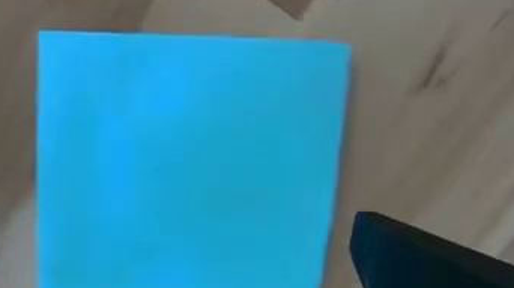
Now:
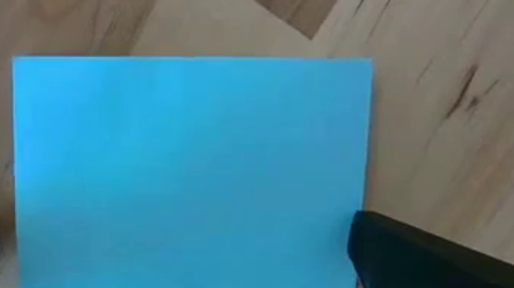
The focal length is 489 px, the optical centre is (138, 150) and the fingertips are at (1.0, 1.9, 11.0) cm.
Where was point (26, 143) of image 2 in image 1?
[48, 108]
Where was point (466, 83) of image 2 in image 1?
[434, 65]
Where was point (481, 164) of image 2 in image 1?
[445, 138]
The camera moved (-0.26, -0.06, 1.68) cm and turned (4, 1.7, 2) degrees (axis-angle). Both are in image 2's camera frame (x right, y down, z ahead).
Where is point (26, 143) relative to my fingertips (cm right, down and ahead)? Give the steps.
Same point in image 1: (48, 108)
Lens distortion: small
With the camera's turn undone = (48, 108) rotated by (-4, -1.7, -2) degrees = (32, 146)
Shift in x = 32 - 26 = 6 px, too small to triangulate
Depth ≈ 9.9 cm
Right of the camera = (x - centre x) × depth / focal length = (26 - 138) × 9.9 / 489 = -2.3 cm
Down from the camera = (y - centre y) × depth / focal length = (143 - 150) × 9.9 / 489 = -0.1 cm
From the fingertips = (right, down, depth) - fingertips = (-2.3, -0.1, 9.9) - (1.0, 1.9, 11.0) = (-3.3, -2.0, -1.1) cm
Is that point where the fingertips would close? no
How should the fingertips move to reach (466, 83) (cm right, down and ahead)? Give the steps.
Same point in image 1: (434, 65)
Lens distortion: small
With the camera's turn undone = (434, 65) rotated by (-4, -1.7, -2) degrees = (409, 91)
Shift in x = 409 - 466 = -57 px
Pixels from centre = 409 - 138 = 271 px
Depth = (focal length × move right - pixels from centre × move ahead) / shift = (489 × (-0.26) - 271 × 1.68) / (-57) = (-127.14 - 455.28) / (-57) = -582.42 / (-57) = 10.2 cm
Right of the camera = (x - centre x) × depth / focal length = (466 - 138) × 10.2 / 489 = 6.8 cm
Down from the camera = (y - centre y) × depth / focal length = (83 - 150) × 10.2 / 489 = -1.4 cm
From the fingertips = (right, down, depth) - fingertips = (6.8, -1.4, 10.2) - (1.0, 1.9, 11.0) = (5.8, -3.3, -0.8) cm
Is that point where the fingertips would close? no
